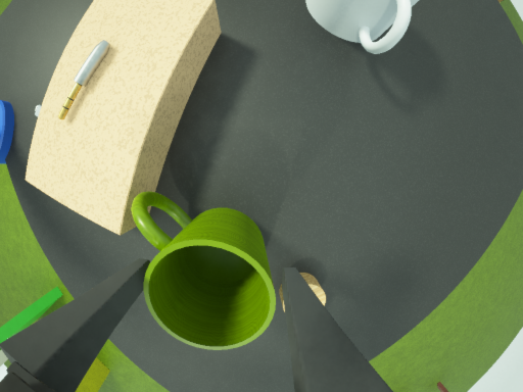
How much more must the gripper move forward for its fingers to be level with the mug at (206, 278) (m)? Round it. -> approx. 0.06 m
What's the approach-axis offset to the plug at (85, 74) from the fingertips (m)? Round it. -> approx. 0.02 m
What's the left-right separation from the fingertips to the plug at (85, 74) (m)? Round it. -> 0.10 m left
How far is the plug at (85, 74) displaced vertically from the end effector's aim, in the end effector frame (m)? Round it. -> 0.13 m up
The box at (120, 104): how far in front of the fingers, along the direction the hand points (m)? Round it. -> approx. 0.03 m
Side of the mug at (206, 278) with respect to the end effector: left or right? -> left
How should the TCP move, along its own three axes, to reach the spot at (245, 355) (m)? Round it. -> 0.01 m right / 0.15 m down / 0.06 m forward
